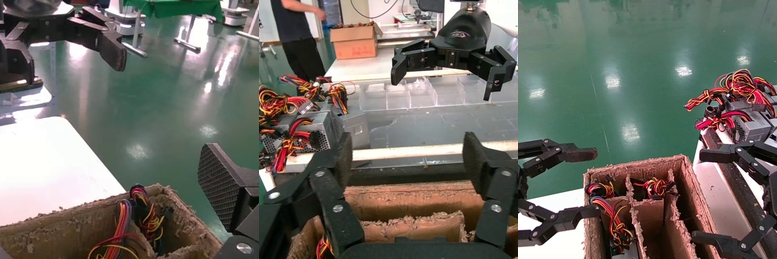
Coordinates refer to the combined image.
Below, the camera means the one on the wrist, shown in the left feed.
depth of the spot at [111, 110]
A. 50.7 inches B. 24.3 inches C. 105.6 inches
C
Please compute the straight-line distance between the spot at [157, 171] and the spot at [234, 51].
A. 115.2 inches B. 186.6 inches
A
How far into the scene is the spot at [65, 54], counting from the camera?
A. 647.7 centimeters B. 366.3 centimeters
B
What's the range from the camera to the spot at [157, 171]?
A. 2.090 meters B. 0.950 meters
A
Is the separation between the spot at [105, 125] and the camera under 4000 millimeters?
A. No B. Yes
B
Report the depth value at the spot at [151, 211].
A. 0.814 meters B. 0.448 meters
B
